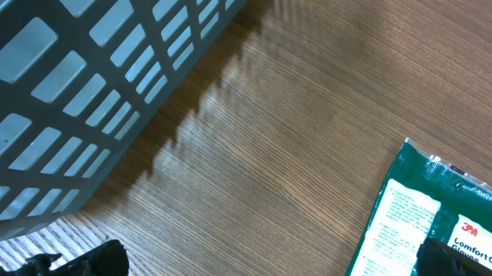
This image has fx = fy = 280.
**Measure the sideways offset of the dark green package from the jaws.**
Right 15.4 cm.

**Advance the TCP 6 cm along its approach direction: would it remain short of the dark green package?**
Yes.

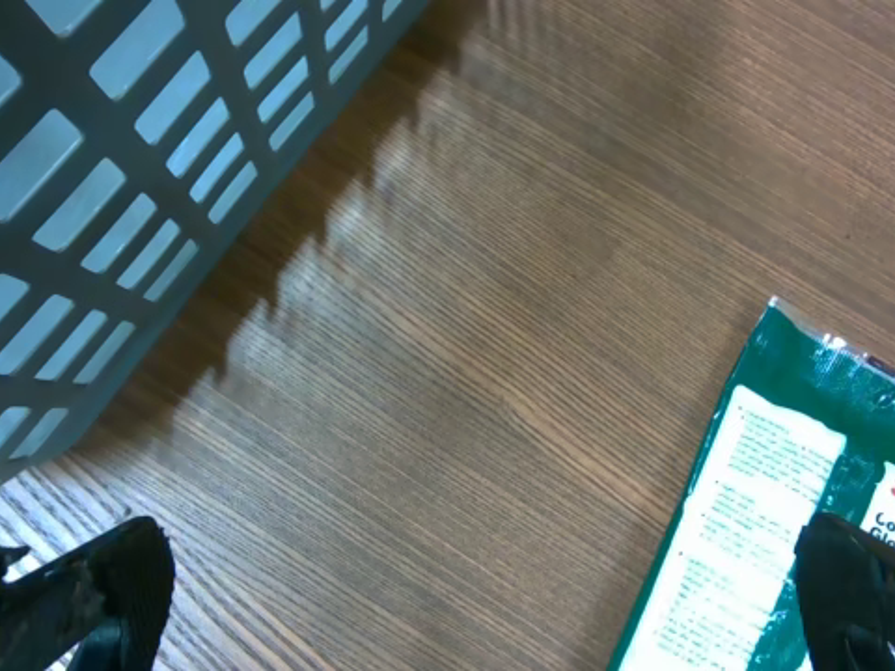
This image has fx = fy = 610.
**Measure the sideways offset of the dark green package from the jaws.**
Right 15.4 cm.

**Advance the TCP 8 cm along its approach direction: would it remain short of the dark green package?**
Yes.

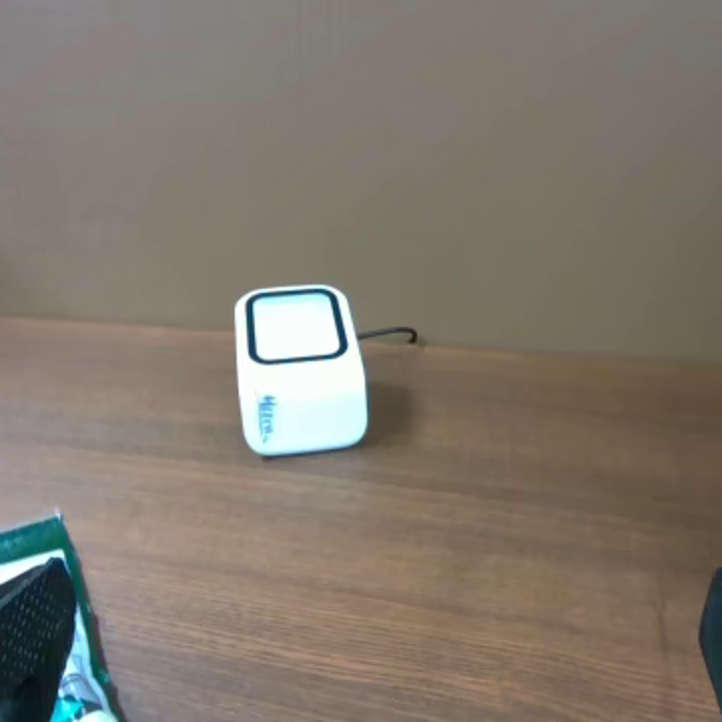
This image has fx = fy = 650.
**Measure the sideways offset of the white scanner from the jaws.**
Left 6.2 cm.

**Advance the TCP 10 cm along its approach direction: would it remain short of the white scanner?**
Yes.

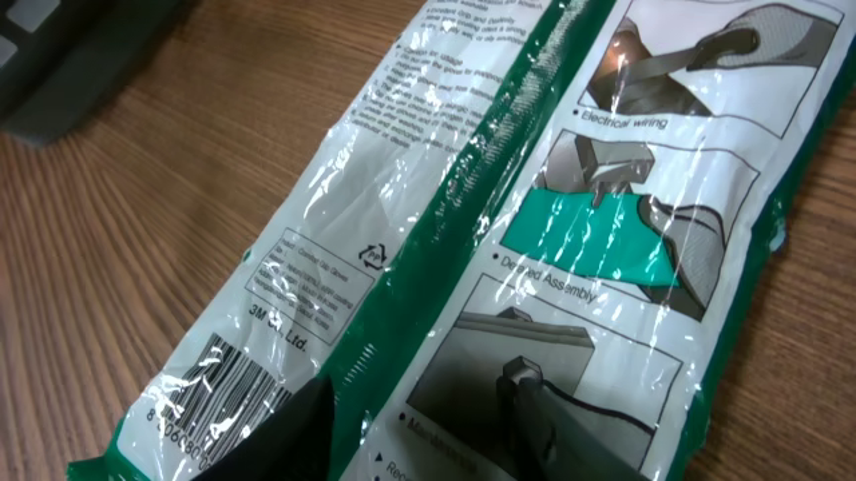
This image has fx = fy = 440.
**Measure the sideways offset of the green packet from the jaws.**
Right 2.1 cm.

